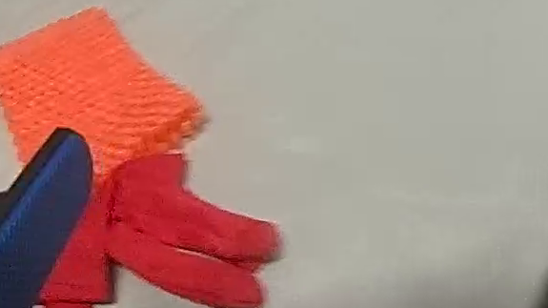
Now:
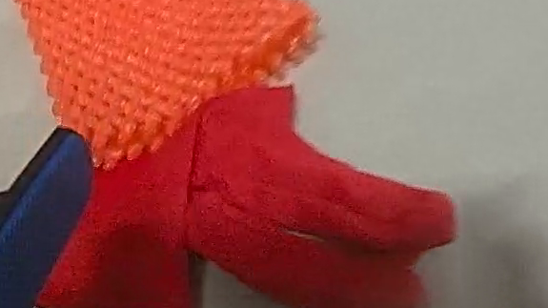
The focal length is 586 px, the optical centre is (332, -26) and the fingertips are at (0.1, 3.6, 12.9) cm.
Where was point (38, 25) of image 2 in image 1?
[11, 111]
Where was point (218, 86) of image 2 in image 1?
[133, 153]
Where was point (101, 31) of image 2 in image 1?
[55, 116]
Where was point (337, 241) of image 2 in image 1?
[205, 255]
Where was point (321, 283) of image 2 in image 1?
[195, 282]
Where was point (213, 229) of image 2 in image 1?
[125, 246]
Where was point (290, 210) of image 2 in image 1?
[174, 234]
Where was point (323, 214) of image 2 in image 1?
[196, 236]
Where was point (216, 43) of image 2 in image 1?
[132, 124]
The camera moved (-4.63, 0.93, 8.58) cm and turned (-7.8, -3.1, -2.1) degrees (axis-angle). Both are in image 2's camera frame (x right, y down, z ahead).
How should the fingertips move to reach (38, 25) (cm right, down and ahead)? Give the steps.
In image 1: (11, 111)
Lens distortion: too large to triangulate
Depth ~ 23.0 cm
Right of the camera ~ -12.7 cm
Down from the camera ~ 2.2 cm
Offset = (right, down, depth) - fingertips = (-12.7, 2.2, 23.0) - (0.1, 3.6, 12.9) = (-12.8, -1.4, 10.1) cm
Between the fingers? no
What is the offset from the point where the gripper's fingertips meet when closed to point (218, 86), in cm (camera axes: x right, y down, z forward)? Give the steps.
In image 1: (133, 153)
Lens distortion: too large to triangulate
Depth ~ 19.7 cm
Right of the camera ~ -3.9 cm
Down from the camera ~ 3.9 cm
Offset = (right, down, depth) - fingertips = (-3.9, 3.9, 19.7) - (0.1, 3.6, 12.9) = (-4.0, 0.3, 6.8) cm
Between the fingers? no
